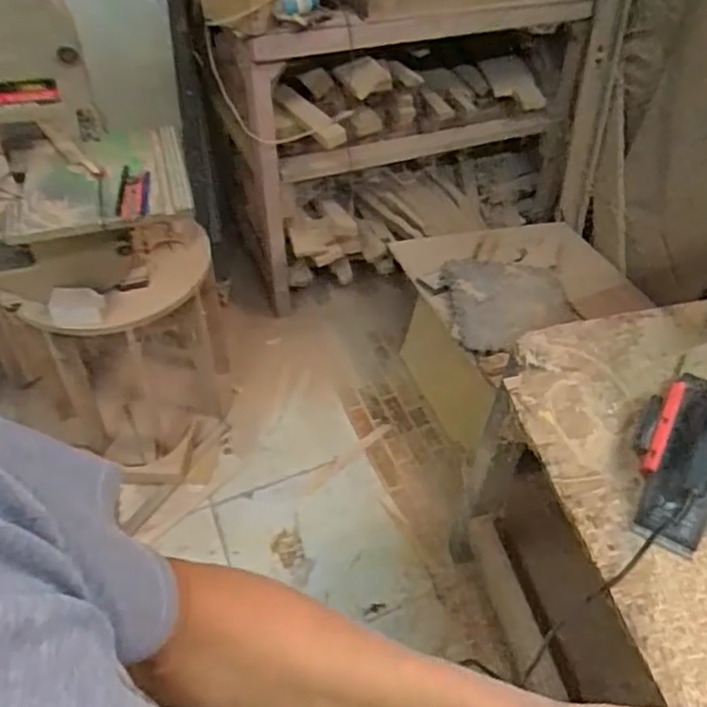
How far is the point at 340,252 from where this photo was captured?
1751 mm

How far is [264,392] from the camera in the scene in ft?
5.816

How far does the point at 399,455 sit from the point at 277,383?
1.258ft

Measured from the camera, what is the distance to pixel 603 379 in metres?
0.968

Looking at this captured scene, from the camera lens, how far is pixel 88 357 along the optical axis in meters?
1.534

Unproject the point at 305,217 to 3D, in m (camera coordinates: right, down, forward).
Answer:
(-0.125, -0.363, 1.706)

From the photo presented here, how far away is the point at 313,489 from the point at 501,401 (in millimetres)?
631

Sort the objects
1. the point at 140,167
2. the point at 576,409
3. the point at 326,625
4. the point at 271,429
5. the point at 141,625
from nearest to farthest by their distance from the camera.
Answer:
the point at 141,625 < the point at 326,625 < the point at 576,409 < the point at 140,167 < the point at 271,429

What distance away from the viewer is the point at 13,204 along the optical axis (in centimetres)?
112.0

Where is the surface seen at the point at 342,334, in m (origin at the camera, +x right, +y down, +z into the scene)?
(-0.028, -0.060, 1.932)

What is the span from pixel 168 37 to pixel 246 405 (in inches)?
37.16

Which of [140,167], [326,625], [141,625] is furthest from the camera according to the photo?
[140,167]

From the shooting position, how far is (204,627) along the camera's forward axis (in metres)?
0.408

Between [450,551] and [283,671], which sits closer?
[283,671]

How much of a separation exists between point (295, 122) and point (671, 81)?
985 mm

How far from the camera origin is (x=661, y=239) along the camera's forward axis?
5.357 feet

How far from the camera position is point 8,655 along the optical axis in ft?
0.732

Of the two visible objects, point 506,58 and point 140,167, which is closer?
point 140,167

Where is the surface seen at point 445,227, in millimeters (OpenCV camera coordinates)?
(273, -373, 1862)

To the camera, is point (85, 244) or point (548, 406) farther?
point (85, 244)

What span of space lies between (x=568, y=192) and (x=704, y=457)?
1.334 metres

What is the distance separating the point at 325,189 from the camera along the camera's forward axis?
169.0cm
